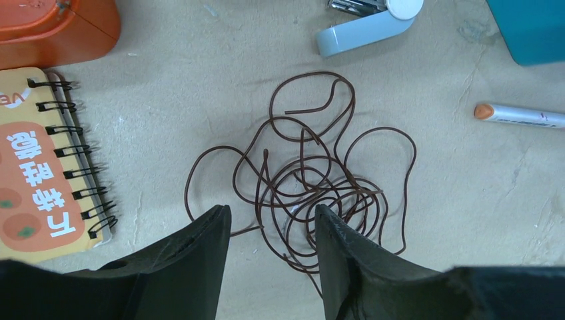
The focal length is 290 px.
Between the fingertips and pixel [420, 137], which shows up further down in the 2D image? the fingertips
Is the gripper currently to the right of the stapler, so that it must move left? no
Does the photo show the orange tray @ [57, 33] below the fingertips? no
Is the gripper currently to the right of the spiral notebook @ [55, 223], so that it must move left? yes
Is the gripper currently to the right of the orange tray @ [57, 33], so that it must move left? yes
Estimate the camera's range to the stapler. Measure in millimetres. 173 mm
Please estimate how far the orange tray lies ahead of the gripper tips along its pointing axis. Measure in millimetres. 35 mm
